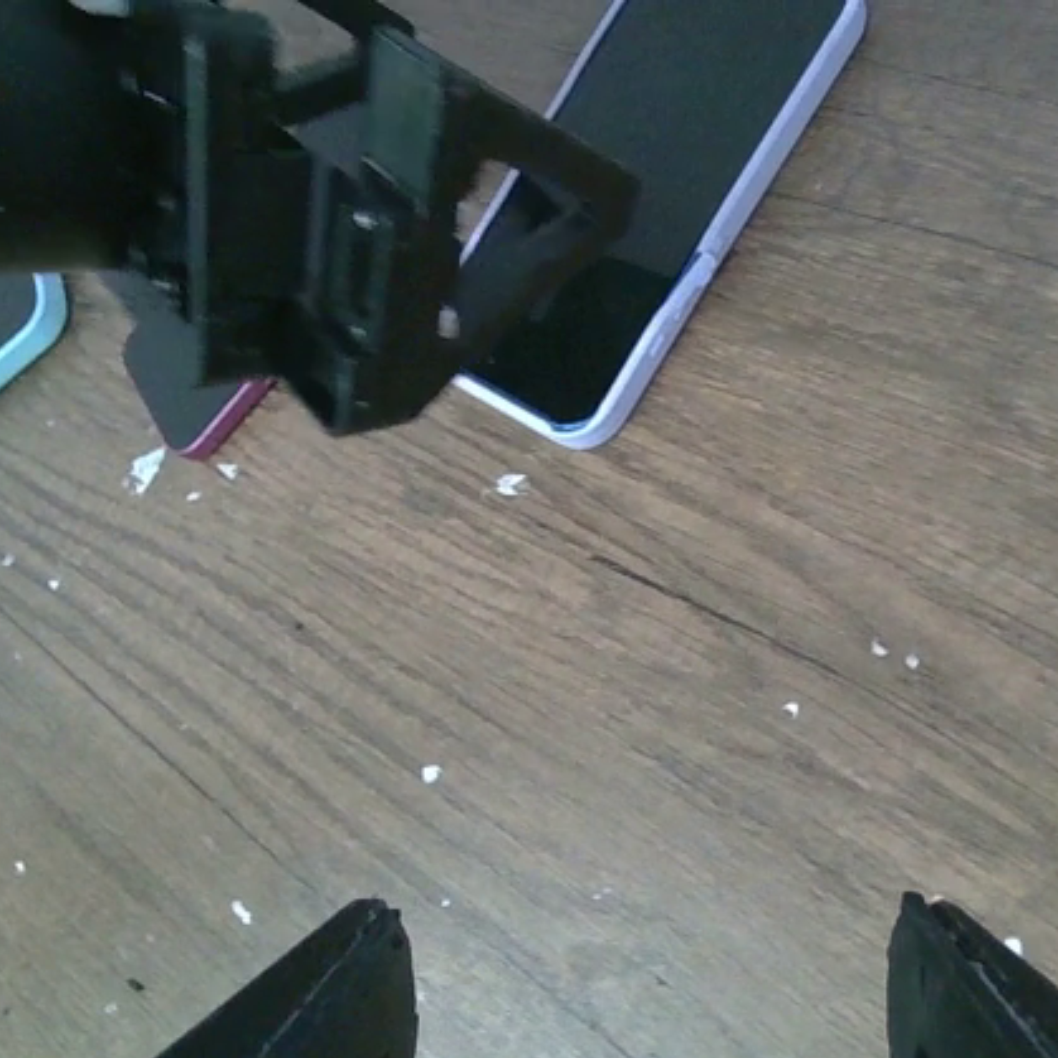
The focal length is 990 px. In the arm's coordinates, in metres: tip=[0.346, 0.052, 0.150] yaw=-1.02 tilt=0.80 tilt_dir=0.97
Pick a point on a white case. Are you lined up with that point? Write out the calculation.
White case: pixel (733, 225)
Where the gripper would land if lowered straight down: (892, 919)
Error right in the image ~ -0.028 m
Error up in the image ~ 0.179 m
Image right, in the arm's axes = (cos(yaw), sin(yaw)) = (cos(-1.02), sin(-1.02)) = (0.523, -0.852)
Image up, in the arm's axes = (-sin(yaw), cos(yaw)) = (0.852, 0.523)
Move = error right * image right + error up * image up = -0.028 * (0.523, -0.852) + 0.179 * (0.852, 0.523) = (0.138, 0.117) m
Target = tip + move = (0.346, 0.052) + (0.138, 0.117) = (0.484, 0.169) m
Distance to move = sqrt(0.138**2 + 0.117**2) = 0.181 m
Lined up (within 0.02 m)? 0.181 >= 0.02, so no
